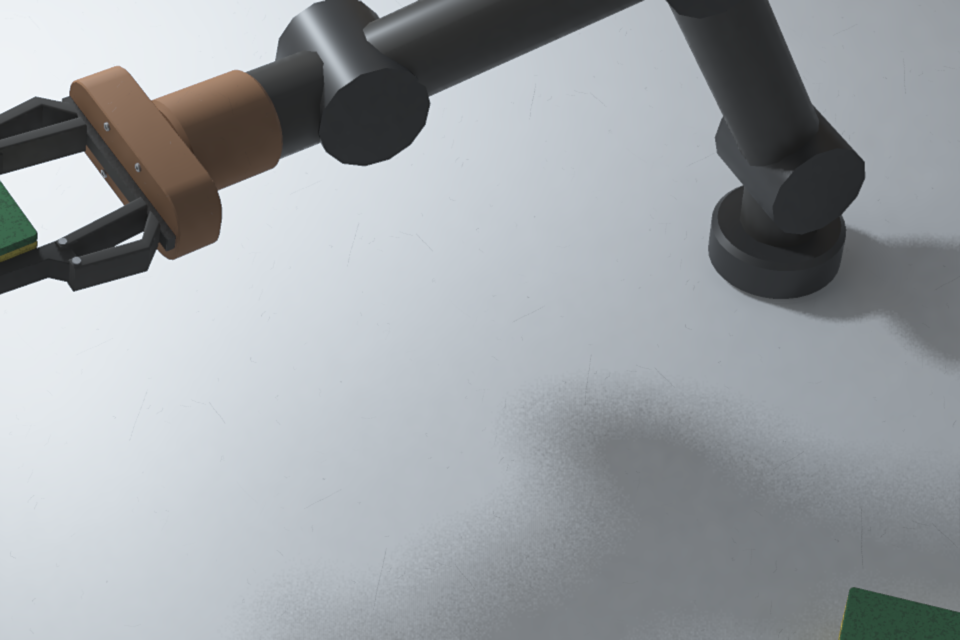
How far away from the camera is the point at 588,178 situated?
1359 millimetres

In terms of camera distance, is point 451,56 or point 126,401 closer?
point 451,56

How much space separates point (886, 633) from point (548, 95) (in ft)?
1.851

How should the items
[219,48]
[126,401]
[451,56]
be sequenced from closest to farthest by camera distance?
[451,56] → [126,401] → [219,48]

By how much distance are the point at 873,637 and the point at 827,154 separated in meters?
0.329

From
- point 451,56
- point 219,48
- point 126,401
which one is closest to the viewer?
point 451,56

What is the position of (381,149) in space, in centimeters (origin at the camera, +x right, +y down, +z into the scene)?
(-6.0, -10.4, 110.7)

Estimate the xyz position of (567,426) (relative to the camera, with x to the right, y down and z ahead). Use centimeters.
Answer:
(5.7, 7.0, 118.6)

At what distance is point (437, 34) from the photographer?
3.507 feet

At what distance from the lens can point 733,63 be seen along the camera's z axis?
1.111 metres

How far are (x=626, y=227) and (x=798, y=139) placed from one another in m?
0.179

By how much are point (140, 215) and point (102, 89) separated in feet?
0.264

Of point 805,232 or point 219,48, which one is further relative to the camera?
point 219,48

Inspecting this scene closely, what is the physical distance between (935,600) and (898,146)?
1.396ft

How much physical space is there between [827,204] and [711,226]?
9.2 cm

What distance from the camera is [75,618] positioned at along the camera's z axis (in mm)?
1080

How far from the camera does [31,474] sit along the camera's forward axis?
115.8 centimetres

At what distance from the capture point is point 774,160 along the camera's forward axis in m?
1.192

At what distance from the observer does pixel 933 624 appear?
1033 millimetres

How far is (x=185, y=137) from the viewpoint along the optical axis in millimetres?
1022

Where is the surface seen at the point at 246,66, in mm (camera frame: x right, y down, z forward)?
(-188, -204, 1456)

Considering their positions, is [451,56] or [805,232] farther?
[805,232]

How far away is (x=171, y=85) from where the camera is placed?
1439mm
